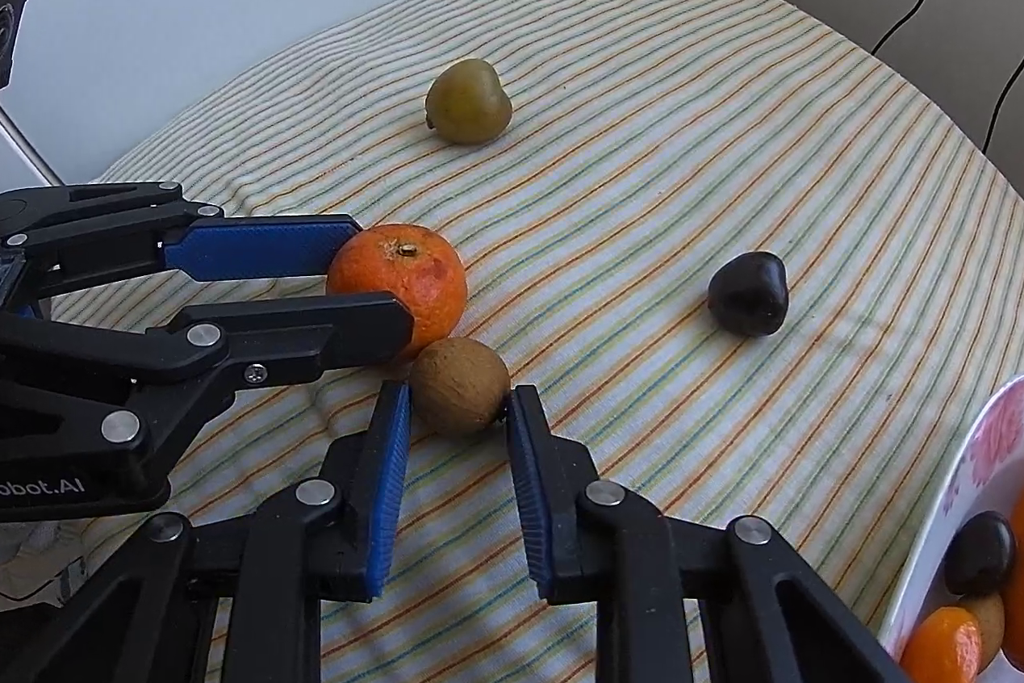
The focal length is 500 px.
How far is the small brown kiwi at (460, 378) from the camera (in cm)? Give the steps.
Actual span ≈ 2.5 cm
Edges: (439, 433), (475, 340)
Span in pixels = sqrt((475 - 439)^2 + (433 - 340)^2) = 100 px
Depth = focal length * actual span / span in pixels = 500 * 2.5 / 100 = 12.5 cm
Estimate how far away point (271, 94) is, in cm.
23.9
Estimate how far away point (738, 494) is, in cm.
10.4
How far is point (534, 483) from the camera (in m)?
0.083
